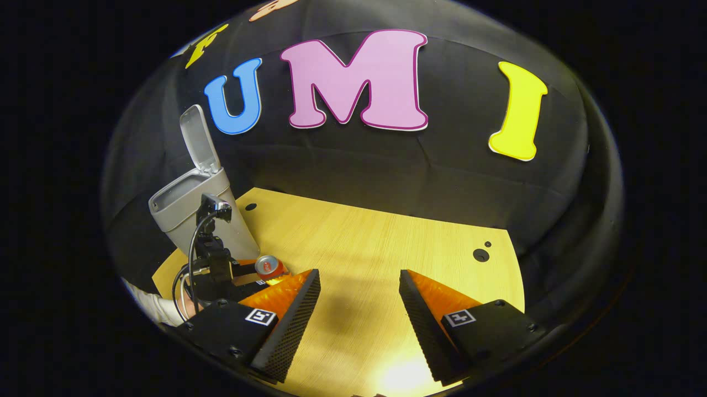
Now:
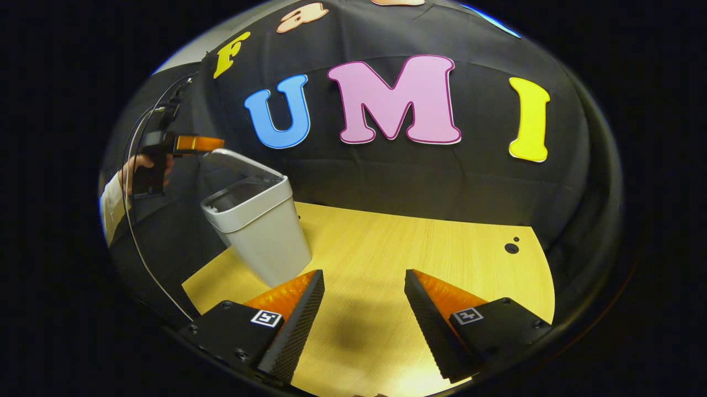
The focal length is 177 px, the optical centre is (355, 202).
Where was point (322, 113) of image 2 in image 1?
[274, 97]
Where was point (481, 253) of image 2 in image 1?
[446, 256]
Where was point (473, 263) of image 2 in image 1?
[433, 268]
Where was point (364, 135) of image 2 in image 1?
[313, 118]
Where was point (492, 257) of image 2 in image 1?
[458, 260]
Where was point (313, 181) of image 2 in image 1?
[269, 166]
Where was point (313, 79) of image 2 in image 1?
[267, 61]
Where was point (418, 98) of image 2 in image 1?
[377, 76]
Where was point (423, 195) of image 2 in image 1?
[382, 187]
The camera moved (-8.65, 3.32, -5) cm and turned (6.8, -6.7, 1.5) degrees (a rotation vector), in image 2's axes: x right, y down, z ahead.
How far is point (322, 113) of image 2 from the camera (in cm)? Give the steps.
In image 1: (274, 97)
Lens distortion: too large to triangulate
Depth by eye ~ 48.1 cm
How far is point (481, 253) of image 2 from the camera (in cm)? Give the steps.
In image 1: (446, 256)
Lens distortion: too large to triangulate
Depth by eye ~ 41.6 cm
